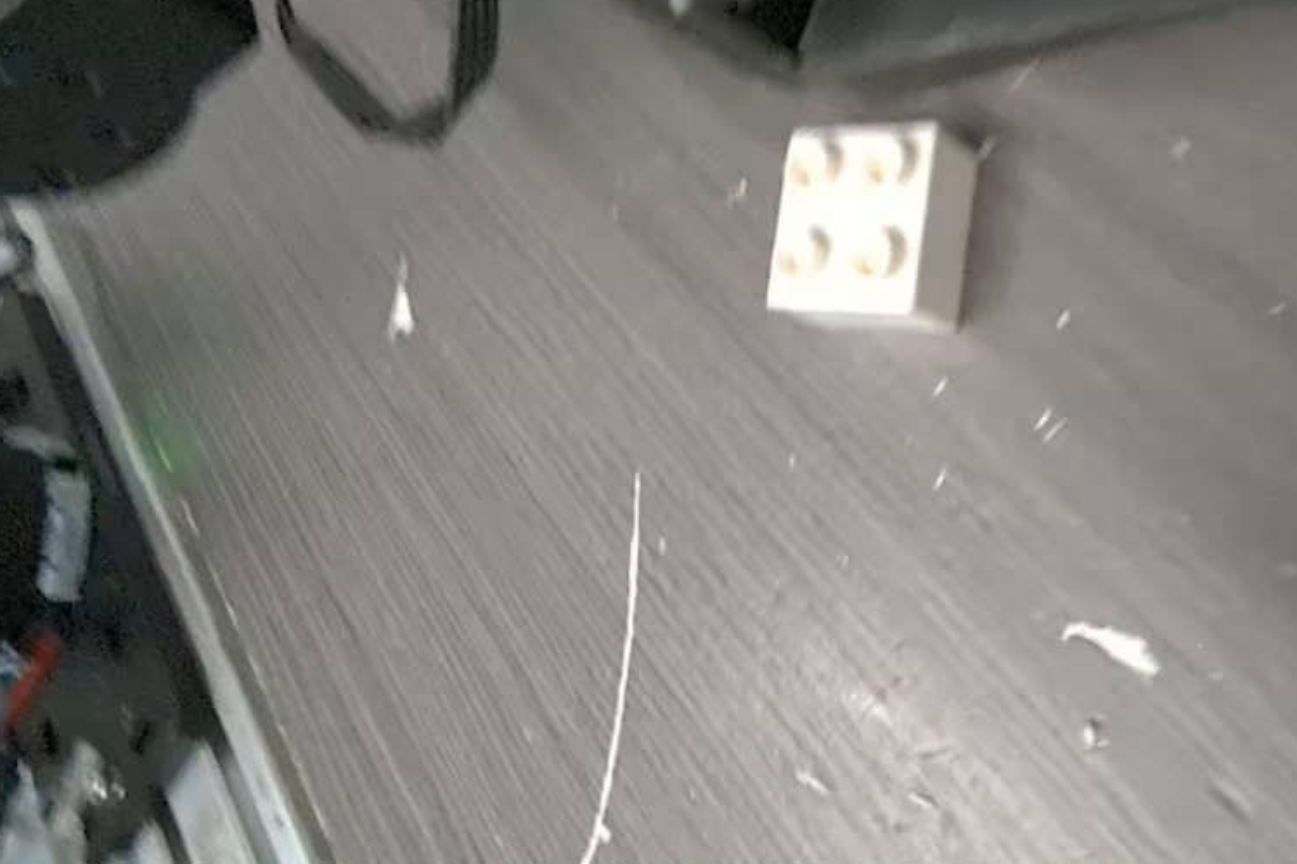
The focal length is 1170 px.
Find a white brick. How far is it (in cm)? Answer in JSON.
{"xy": [866, 225], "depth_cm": 21.0}
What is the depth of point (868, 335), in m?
0.227
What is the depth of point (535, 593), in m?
0.265
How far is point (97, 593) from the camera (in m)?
0.345
